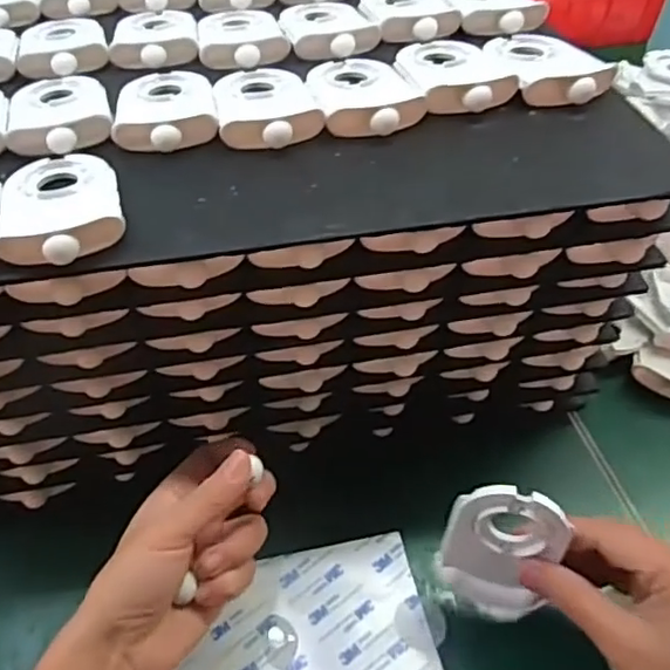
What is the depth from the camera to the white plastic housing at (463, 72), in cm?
41.3
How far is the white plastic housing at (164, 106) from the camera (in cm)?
40.0
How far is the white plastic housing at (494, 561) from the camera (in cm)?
35.6
